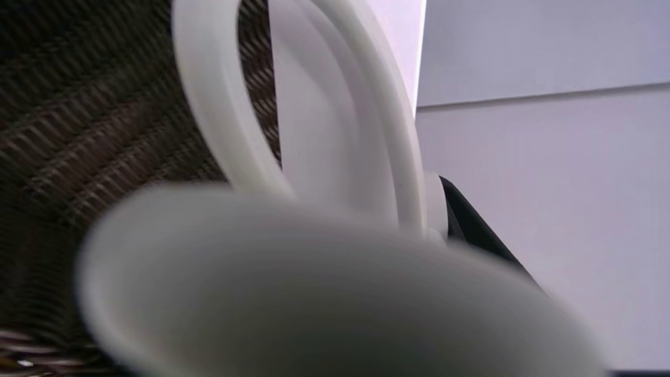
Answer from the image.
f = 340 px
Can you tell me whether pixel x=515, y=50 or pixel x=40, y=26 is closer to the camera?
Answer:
The closer one is pixel x=40, y=26.
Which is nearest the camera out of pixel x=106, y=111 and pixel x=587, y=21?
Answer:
That's pixel x=106, y=111.
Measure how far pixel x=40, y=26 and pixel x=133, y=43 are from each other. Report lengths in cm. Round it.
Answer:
About 4 cm, straight-line.
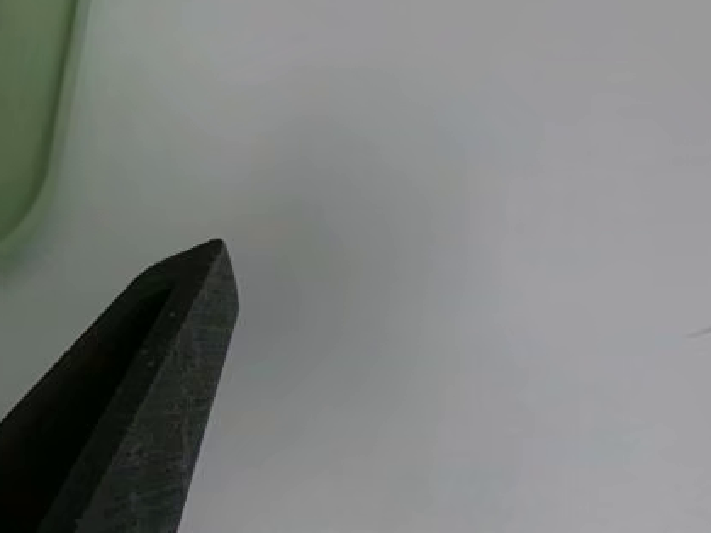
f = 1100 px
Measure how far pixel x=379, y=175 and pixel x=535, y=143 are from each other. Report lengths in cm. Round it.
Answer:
About 5 cm, straight-line.
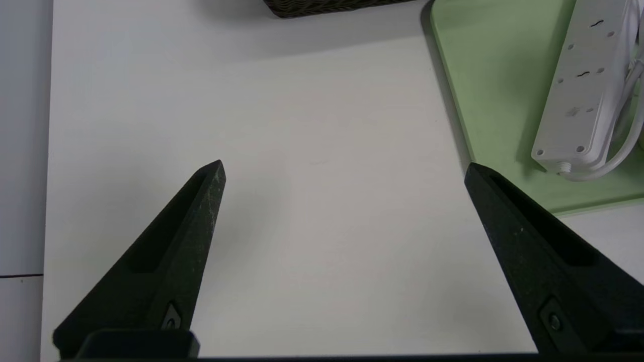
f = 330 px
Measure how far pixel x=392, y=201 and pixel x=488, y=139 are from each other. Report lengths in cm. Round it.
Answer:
About 12 cm, straight-line.
